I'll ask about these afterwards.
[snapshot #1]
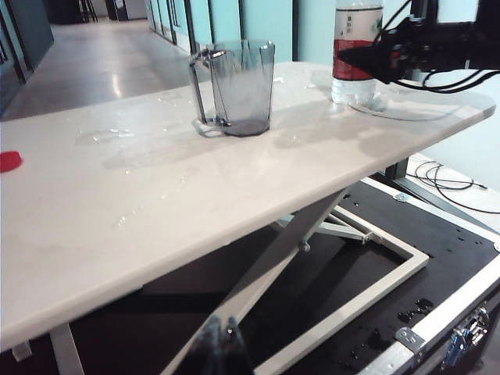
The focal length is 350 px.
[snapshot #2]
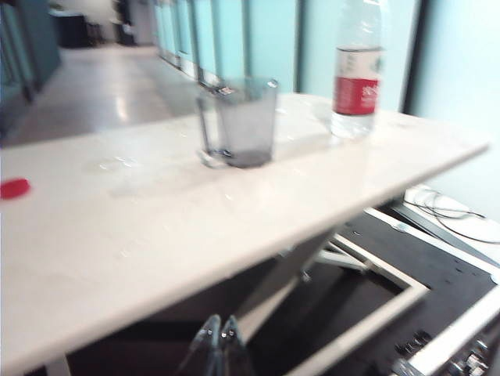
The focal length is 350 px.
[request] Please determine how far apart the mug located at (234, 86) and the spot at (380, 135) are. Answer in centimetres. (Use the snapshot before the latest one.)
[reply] 18.5
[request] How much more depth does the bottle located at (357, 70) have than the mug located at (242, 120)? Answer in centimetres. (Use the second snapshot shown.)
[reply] 7.2
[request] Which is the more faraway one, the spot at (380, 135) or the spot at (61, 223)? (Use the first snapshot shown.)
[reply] spot at (380, 135)
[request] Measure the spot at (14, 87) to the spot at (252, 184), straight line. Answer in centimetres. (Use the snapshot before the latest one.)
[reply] 418.8
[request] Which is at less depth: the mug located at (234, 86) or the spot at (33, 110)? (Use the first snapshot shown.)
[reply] mug located at (234, 86)
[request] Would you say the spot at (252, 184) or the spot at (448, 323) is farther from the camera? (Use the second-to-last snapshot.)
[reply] spot at (448, 323)
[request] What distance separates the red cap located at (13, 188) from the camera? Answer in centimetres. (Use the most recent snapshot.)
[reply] 40.6
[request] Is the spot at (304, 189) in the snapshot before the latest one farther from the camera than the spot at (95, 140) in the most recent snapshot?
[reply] No.
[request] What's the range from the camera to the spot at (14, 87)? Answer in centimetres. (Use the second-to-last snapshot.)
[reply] 358.8
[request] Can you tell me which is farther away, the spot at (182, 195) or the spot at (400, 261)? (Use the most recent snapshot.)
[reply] spot at (400, 261)
